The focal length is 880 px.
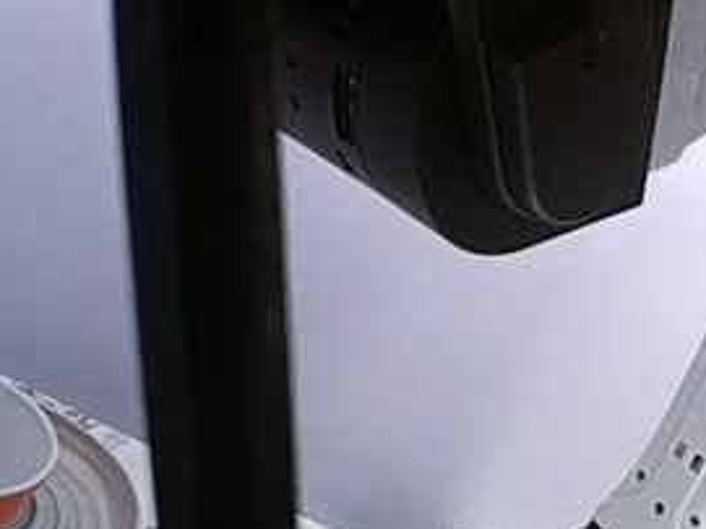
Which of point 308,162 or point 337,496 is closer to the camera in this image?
point 308,162

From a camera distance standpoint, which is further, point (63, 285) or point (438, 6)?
point (63, 285)

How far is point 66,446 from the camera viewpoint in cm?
50.4

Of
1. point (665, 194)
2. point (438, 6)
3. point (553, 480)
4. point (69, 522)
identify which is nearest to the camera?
point (438, 6)

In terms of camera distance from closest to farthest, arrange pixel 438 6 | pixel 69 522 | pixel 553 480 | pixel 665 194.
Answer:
1. pixel 438 6
2. pixel 69 522
3. pixel 665 194
4. pixel 553 480

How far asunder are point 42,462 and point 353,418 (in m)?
0.296

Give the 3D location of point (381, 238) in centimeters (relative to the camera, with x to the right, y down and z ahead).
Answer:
(2.0, -1.8, 61.5)

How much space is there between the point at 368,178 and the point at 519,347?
19.68 inches

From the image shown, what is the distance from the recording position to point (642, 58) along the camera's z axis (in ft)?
0.443

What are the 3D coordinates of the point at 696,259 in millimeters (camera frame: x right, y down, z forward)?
(249, -9, 608)

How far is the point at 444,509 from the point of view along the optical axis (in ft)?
2.161

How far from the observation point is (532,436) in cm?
64.4

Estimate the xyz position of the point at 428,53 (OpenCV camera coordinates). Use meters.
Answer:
(0.012, -0.032, 0.130)

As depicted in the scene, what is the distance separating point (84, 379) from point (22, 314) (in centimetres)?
7.0

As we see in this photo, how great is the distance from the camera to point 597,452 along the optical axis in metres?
0.644

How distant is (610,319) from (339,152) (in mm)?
509

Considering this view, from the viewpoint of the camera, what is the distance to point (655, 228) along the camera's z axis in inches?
23.82

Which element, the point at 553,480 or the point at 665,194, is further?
the point at 553,480

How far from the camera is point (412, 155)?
136mm

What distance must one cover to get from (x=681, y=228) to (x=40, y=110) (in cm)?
46.9

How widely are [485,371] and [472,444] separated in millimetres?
59

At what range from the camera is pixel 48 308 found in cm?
63.9

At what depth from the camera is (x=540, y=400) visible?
0.636m
